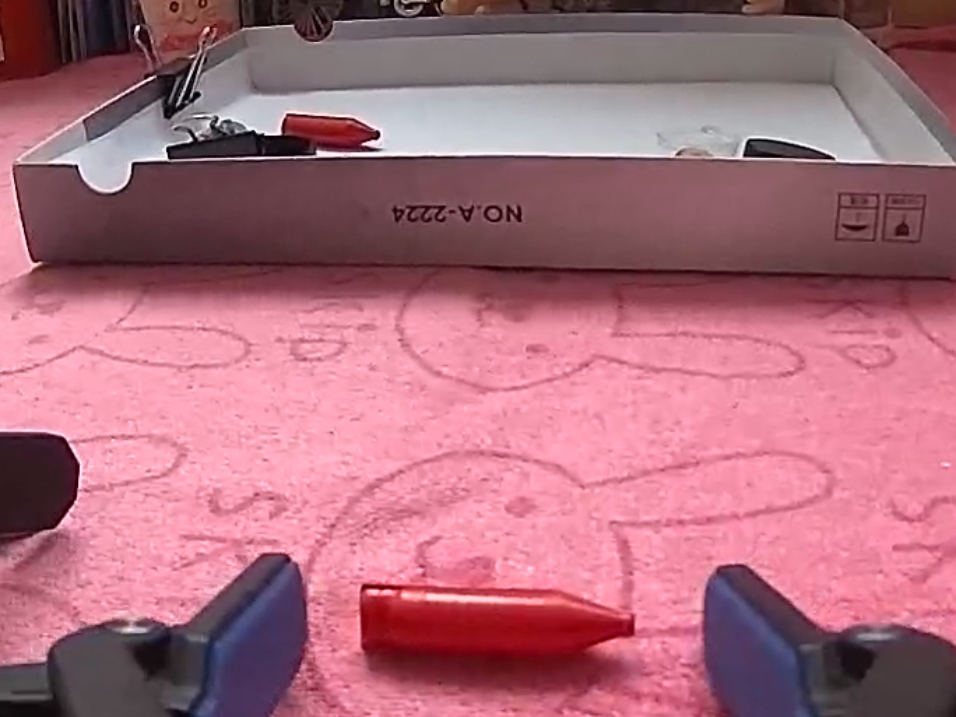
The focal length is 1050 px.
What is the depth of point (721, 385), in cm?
24.6
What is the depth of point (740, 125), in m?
0.427
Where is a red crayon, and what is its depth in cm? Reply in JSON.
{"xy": [404, 619], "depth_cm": 16.6}
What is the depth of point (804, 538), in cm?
19.4
